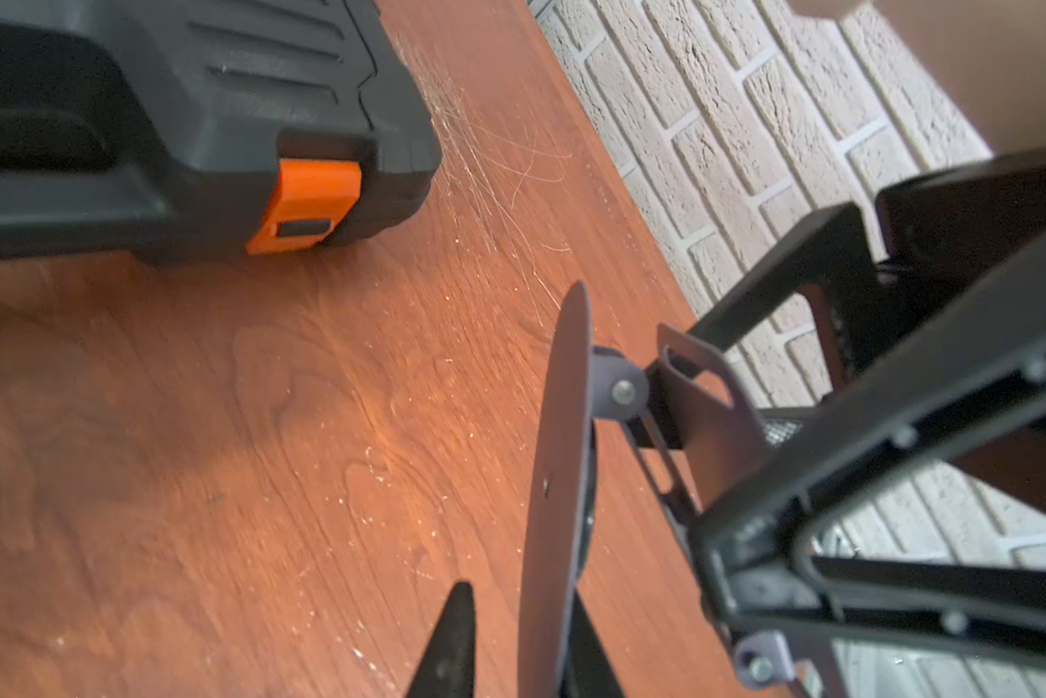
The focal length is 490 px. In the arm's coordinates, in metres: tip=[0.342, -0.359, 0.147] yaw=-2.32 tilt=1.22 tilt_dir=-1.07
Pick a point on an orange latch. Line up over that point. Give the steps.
Orange latch: at (319, 185)
Where the gripper would land: (277, 643)
Gap right in the picture: about -0.045 m (as if seen from straight overhead; perspective puts the point's pixel right of the landing spot)
Gap up in the picture: about 0.137 m
Picture right, in the arm's axes = (cos(yaw), sin(yaw)) = (cos(-2.32), sin(-2.32)) = (-0.681, -0.732)
Picture up, in the arm's axes = (-sin(yaw), cos(yaw)) = (0.732, -0.681)
Move = gap right * picture right + gap up * picture up = -0.045 * (-0.681, -0.732) + 0.137 * (0.732, -0.681) = (0.131, -0.060) m
Target = tip + move = (0.342, -0.359) + (0.131, -0.060) = (0.473, -0.419) m
Length of the move = sqrt(0.131^2 + (-0.060)^2) = 0.144 m
Lined up already (within 0.02 m)? 0.144 >= 0.02, so no
